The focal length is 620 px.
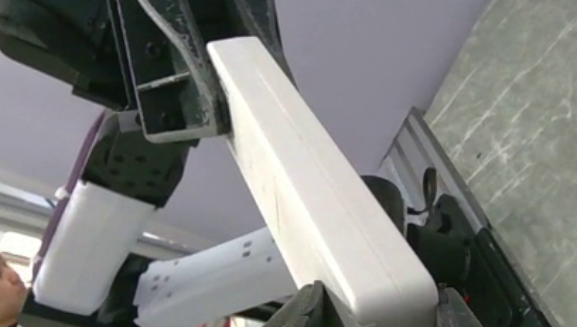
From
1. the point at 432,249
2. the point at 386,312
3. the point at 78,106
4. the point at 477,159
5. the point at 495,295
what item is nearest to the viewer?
the point at 386,312

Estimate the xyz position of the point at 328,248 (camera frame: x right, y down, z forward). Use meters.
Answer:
(0.009, 0.019, 0.134)

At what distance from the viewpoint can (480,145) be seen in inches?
23.67

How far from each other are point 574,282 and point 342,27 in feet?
1.41

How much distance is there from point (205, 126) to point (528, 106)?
39.5cm

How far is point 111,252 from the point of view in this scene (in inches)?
19.86

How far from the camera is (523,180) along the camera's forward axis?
507 millimetres

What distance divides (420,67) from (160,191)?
1.401 ft

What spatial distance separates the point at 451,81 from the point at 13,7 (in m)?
0.49

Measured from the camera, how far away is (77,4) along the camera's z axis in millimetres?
356

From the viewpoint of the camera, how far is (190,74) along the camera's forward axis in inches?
10.17

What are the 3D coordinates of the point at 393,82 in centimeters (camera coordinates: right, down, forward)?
(13.2, -10.0, 76.6)

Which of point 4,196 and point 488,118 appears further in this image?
point 4,196

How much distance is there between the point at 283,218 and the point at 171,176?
270mm

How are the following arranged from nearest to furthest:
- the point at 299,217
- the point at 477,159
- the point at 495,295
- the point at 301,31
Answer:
the point at 299,217, the point at 495,295, the point at 477,159, the point at 301,31

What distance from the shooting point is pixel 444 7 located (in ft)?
2.37

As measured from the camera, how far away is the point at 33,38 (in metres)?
0.36

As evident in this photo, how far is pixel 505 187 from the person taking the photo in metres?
0.53

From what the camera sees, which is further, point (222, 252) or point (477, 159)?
point (477, 159)

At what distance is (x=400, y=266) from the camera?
127 mm

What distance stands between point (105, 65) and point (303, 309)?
11.09 inches

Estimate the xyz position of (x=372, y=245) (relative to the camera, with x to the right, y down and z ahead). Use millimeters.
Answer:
(19, 18, 133)
